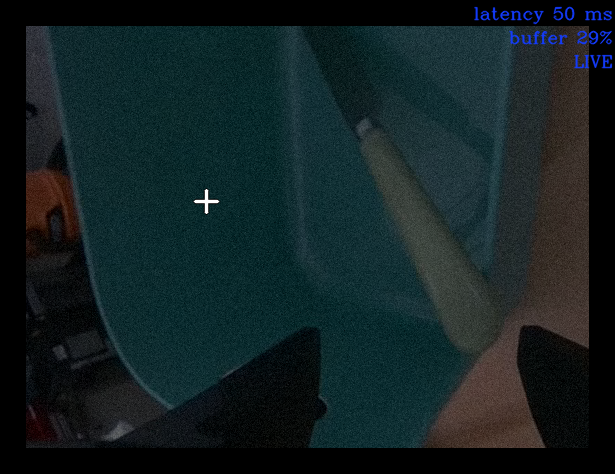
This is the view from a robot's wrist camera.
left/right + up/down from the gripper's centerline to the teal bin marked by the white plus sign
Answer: Move the gripper 10.2 cm left and 1.0 cm up.
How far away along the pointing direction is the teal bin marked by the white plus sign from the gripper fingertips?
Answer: 14.3 cm in the pointing direction.
